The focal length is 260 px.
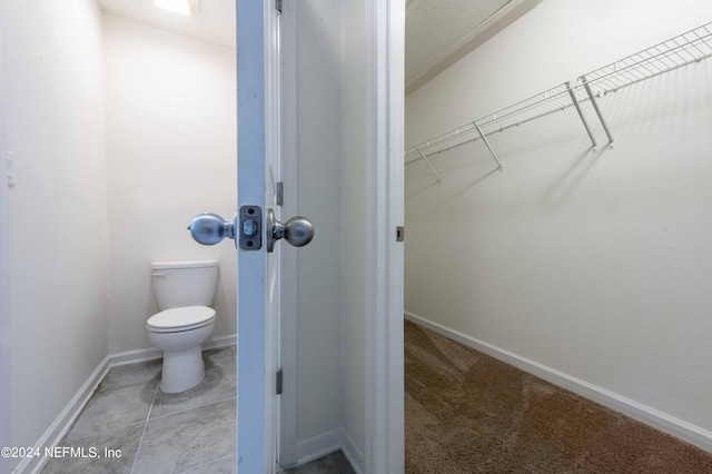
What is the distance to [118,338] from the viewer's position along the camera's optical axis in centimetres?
180

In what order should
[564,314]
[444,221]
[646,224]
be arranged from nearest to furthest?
[646,224] → [564,314] → [444,221]

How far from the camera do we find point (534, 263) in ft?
5.50

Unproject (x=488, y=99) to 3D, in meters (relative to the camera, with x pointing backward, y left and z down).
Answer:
(-1.89, -0.97, -1.00)

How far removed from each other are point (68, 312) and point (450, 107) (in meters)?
2.79

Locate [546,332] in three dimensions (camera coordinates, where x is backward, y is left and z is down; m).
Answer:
(-1.61, -1.18, 0.59)

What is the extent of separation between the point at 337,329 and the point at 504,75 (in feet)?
6.55

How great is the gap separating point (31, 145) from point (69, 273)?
2.04 ft

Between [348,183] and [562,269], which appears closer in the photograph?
[348,183]

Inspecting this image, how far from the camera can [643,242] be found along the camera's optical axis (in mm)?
1271

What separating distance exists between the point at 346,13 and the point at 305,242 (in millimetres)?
1203

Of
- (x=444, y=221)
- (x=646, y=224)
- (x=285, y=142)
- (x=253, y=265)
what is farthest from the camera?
(x=444, y=221)

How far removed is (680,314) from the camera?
1172 mm

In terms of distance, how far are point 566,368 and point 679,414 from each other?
0.42m

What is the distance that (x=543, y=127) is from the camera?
1.62 meters

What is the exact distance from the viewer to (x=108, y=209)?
1778mm

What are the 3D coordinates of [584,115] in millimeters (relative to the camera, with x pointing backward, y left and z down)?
(-1451, -1277, -680)

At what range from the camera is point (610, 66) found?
4.28 ft

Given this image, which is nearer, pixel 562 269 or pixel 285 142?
pixel 285 142

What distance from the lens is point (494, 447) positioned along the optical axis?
3.67 feet

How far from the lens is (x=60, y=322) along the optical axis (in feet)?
3.99

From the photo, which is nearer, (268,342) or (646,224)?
(268,342)

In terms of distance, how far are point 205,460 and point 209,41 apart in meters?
2.65
